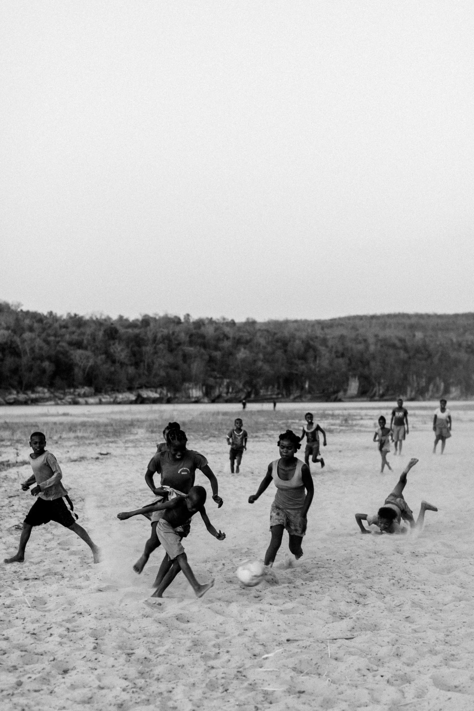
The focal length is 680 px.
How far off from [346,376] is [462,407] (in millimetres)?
19283

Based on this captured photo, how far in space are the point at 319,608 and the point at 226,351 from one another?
67.8 meters

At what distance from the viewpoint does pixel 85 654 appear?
5.17m

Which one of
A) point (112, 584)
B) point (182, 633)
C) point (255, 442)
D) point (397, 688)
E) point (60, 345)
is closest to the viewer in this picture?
point (397, 688)

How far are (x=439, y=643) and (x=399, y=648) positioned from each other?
37cm

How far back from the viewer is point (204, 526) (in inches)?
415

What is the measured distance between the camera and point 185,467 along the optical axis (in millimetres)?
6605

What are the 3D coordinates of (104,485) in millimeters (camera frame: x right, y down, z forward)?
(-2686, 2638, 13734)

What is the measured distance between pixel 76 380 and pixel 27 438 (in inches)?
1507

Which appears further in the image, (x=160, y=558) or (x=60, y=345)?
(x=60, y=345)

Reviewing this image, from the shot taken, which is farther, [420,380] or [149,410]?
[420,380]

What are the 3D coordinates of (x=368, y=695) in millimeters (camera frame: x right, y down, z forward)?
(894, 2300, 4602)

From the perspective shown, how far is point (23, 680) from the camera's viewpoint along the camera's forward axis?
4711 millimetres

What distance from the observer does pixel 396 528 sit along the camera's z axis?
9.46 m

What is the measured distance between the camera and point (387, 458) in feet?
65.8

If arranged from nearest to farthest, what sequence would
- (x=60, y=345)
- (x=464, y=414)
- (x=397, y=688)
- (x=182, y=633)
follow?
(x=397, y=688)
(x=182, y=633)
(x=464, y=414)
(x=60, y=345)

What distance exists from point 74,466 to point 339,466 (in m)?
6.81

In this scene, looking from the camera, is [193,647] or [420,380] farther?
[420,380]

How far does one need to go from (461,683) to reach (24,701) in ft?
9.71

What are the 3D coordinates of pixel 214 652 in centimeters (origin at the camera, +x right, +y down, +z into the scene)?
(-18, 230, 527)

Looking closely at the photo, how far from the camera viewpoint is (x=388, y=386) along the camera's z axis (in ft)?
256

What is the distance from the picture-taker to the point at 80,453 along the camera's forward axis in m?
19.7

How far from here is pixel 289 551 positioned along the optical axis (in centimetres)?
864
